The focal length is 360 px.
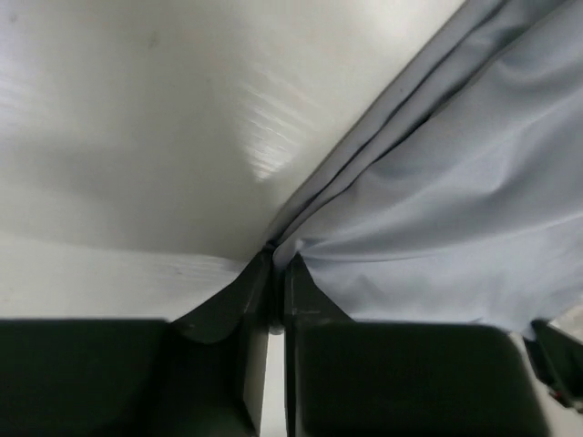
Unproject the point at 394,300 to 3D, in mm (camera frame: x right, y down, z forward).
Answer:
(64, 49, 220)

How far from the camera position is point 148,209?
0.109 meters

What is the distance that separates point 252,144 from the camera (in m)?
0.107

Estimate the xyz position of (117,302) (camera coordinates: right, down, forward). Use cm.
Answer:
(-6.5, 3.0, 13.2)

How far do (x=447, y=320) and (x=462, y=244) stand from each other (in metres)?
0.113

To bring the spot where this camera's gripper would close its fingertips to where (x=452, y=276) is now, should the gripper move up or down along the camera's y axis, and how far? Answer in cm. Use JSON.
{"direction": "down", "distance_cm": 2.0}

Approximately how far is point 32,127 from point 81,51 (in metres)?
0.022

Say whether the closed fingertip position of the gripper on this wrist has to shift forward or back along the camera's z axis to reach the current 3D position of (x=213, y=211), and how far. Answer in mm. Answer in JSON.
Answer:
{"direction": "back", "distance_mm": 29}

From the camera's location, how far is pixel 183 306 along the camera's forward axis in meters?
0.151

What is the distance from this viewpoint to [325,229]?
5.60 inches

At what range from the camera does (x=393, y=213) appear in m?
0.154

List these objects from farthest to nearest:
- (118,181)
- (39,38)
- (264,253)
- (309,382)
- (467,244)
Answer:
1. (467,244)
2. (264,253)
3. (118,181)
4. (39,38)
5. (309,382)

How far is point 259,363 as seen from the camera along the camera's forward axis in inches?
4.00

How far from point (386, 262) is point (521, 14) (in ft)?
0.385

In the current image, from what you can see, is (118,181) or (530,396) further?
(118,181)

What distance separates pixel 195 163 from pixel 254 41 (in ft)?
0.122

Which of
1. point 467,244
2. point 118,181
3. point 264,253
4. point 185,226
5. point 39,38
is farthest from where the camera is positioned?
point 467,244

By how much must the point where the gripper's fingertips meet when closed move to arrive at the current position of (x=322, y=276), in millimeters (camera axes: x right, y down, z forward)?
(20, 9, 19)

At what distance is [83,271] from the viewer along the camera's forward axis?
0.115 m

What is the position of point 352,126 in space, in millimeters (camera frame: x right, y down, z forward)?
(20, -32, 119)

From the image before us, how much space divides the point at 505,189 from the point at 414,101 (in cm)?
9.6

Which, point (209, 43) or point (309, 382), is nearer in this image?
point (309, 382)

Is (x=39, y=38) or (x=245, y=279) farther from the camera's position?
(x=245, y=279)

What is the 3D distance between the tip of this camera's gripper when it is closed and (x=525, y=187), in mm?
143

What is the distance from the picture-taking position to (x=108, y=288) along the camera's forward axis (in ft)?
0.412

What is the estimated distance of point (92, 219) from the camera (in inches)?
4.06
